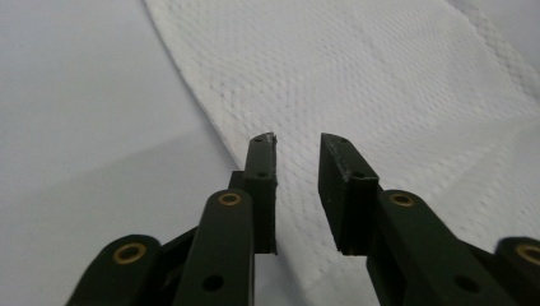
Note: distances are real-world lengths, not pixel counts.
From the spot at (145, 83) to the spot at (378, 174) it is 15 cm.
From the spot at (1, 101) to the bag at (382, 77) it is 23 cm.
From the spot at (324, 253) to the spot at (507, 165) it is 17 cm.
